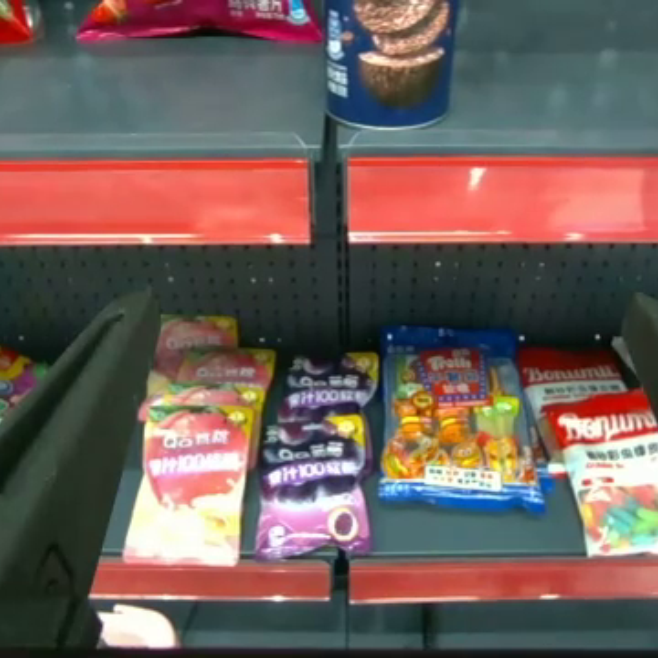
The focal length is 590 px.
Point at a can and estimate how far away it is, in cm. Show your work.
Location: (390, 35)
Opposite edges: (328, 63), (450, 63)
Apparent size = 450 - 328 = 122 px
Real size ≈ 6.0 cm
Distance from the camera = focal length · real size / apparent size = 590 · 6.0 / 122 = 29.0 cm
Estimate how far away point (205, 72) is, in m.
0.36
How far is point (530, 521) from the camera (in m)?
0.59
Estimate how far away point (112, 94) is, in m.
0.33
